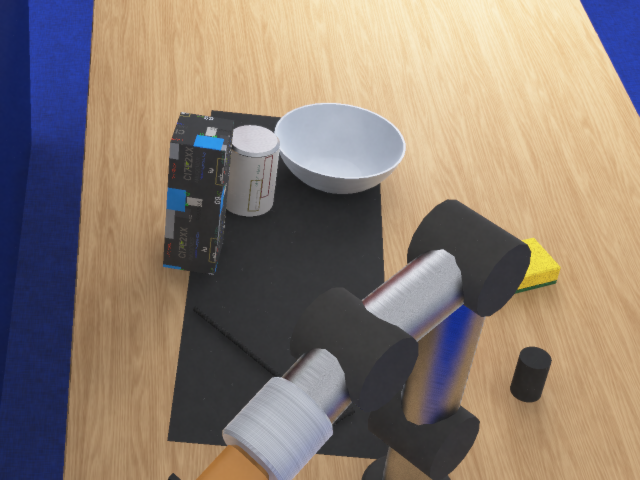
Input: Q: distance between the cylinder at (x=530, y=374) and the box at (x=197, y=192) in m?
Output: 0.47 m.
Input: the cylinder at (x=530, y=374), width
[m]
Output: 0.04 m.
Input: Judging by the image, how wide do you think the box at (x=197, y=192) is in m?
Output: 0.07 m.
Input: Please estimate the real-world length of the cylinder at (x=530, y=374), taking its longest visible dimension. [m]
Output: 0.07 m.
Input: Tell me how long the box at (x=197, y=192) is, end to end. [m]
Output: 0.21 m.
